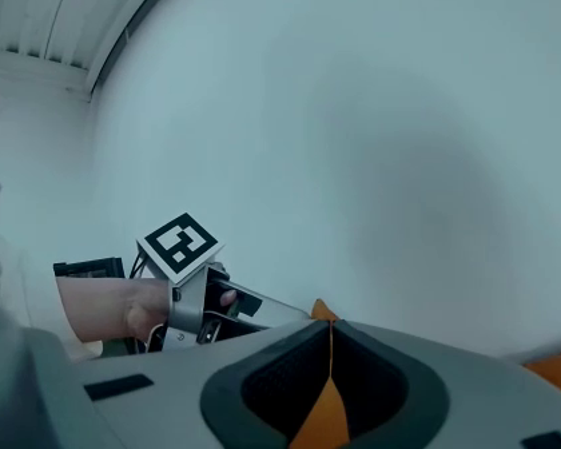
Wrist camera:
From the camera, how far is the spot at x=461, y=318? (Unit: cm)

20.7 cm

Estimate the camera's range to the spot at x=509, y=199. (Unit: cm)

16.4 cm

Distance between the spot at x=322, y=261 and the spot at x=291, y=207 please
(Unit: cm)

11.0 cm

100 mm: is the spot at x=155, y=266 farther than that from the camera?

Yes

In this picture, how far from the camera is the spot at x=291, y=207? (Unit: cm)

36.5 cm

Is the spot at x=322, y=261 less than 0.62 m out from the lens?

Yes

